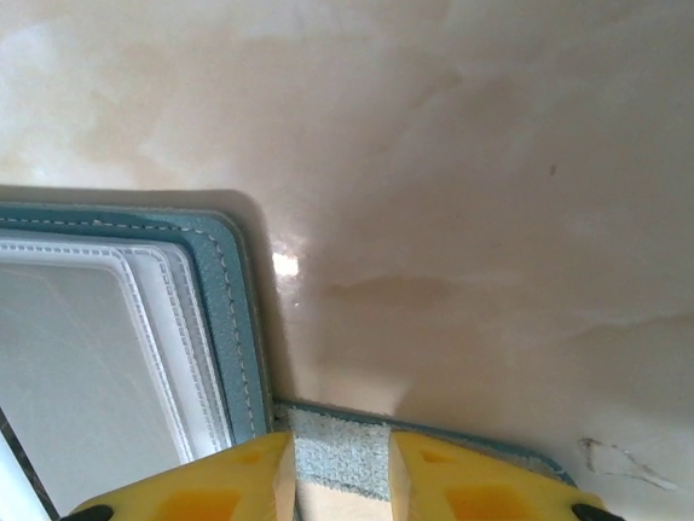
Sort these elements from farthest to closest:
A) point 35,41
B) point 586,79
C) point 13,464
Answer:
point 13,464 → point 35,41 → point 586,79

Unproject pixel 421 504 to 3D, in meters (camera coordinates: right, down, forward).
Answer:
(0.010, 0.033, 0.063)

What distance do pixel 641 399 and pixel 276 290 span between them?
0.201 feet

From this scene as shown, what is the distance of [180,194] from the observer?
82 mm

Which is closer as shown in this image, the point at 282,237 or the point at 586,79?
the point at 586,79

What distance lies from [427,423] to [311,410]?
0.024 meters

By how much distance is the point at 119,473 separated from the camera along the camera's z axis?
113 mm

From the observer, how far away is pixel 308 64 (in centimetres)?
6.6

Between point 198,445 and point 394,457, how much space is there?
4.4 cm

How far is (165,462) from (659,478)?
9.8cm

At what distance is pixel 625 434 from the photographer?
7.6 centimetres

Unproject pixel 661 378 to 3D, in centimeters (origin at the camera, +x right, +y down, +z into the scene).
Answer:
(4.7, 1.8, 7.0)

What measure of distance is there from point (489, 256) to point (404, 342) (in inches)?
0.85

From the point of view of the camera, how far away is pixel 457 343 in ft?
0.257

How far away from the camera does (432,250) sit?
0.237ft

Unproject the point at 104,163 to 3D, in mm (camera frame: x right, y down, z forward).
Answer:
(-43, -17, 84)

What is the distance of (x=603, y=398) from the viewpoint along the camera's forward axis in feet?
0.245

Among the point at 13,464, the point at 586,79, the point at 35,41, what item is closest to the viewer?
the point at 586,79

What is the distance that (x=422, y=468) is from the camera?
0.239 feet

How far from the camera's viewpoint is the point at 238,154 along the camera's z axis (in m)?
0.075

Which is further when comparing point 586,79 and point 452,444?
point 452,444

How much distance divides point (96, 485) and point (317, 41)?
0.390ft

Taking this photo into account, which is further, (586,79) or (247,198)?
(247,198)
